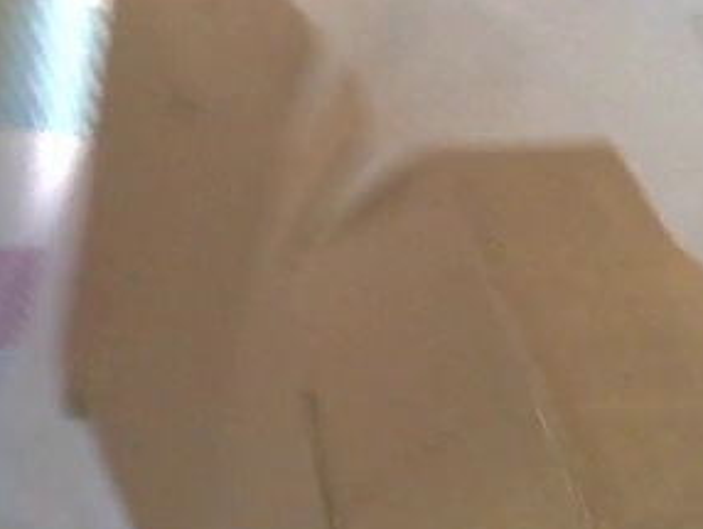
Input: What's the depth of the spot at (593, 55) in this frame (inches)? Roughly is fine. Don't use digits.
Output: Sixteen inches
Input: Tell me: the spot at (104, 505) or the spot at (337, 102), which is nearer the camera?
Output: The spot at (337, 102)
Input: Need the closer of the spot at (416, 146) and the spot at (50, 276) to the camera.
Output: The spot at (416, 146)
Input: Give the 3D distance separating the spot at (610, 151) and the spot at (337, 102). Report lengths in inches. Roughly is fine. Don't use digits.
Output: Six inches
